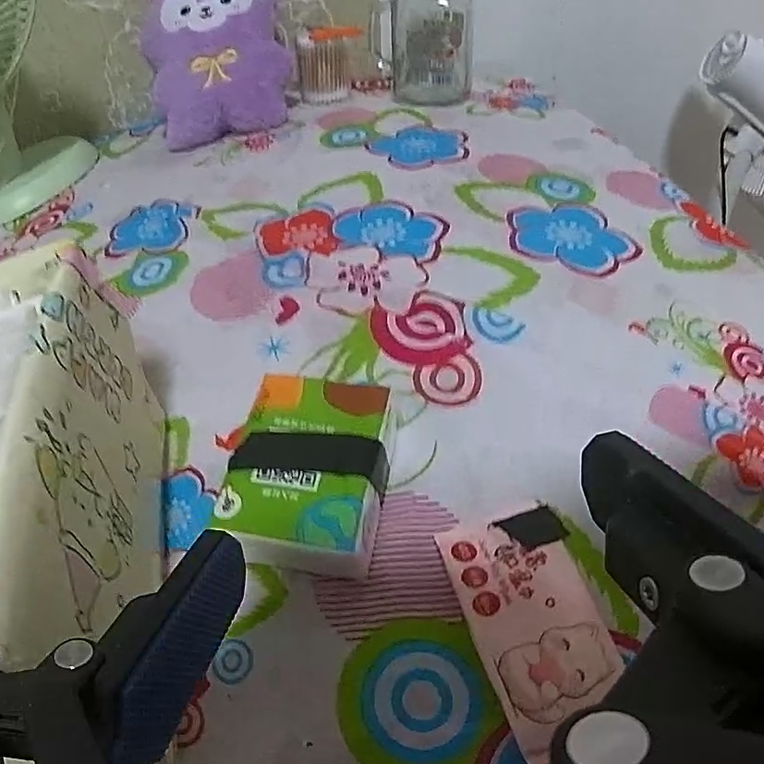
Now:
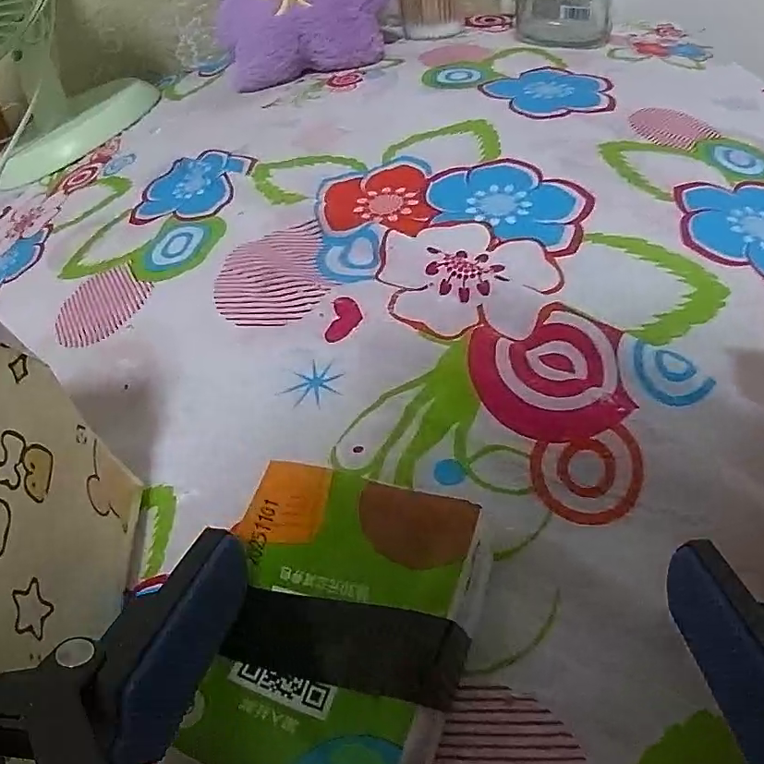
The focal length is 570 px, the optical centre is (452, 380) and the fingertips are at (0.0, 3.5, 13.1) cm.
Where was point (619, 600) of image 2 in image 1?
[472, 443]
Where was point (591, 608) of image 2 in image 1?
[456, 449]
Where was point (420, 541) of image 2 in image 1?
[360, 403]
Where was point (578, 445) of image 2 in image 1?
[441, 366]
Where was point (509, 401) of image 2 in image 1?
[397, 346]
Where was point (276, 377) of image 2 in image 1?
[247, 347]
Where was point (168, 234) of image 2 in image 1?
[142, 263]
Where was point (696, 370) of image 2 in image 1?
[512, 320]
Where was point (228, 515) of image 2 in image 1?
[231, 422]
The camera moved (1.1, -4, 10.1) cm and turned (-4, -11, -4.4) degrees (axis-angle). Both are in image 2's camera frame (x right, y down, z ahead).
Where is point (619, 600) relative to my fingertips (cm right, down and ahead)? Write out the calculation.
Same point in image 1: (472, 443)
Lens distortion: too large to triangulate
Estimated depth ≈ 12.3 cm
Right of the camera ≈ 3.9 cm
Down from the camera ≈ 5.2 cm
From the fingertips = (right, down, depth) - fingertips = (3.9, 5.2, 12.3) - (0.0, 3.5, 13.1) = (3.9, 1.7, -0.8) cm
Between the fingers? maybe
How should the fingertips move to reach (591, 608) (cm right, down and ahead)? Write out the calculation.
Same point in image 1: (456, 449)
Lens distortion: too large to triangulate
Estimated depth ≈ 12.3 cm
Right of the camera ≈ 3.2 cm
Down from the camera ≈ 5.3 cm
From the fingertips = (right, down, depth) - fingertips = (3.2, 5.3, 12.3) - (0.0, 3.5, 13.1) = (3.2, 1.8, -0.8) cm
Between the fingers? maybe
